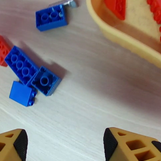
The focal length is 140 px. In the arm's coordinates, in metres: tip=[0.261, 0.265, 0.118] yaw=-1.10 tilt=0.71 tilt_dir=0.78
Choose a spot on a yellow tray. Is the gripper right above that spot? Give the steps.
Yellow tray: pixel (132, 19)
Going straight down, the gripper lands at: (84, 114)
Error right in the image ≈ 0.085 m
Error up in the image ≈ 0.141 m
Image right, in the arm's axes = (cos(yaw), sin(yaw)) = (cos(-1.10), sin(-1.10)) = (0.454, -0.891)
Image up, in the arm's axes = (-sin(yaw), cos(yaw)) = (0.891, 0.454)
Move = error right × image right + error up × image up = 0.085 × (0.454, -0.891) + 0.141 × (0.891, 0.454) = (0.164, -0.012) m
New position = tip + move = (0.261, 0.265) + (0.164, -0.012) = (0.425, 0.253) m
Distance to move = √(0.164² + (-0.012)²) = 0.164 m
Lined up (within 0.02 m)? 0.164 ≥ 0.02, so no
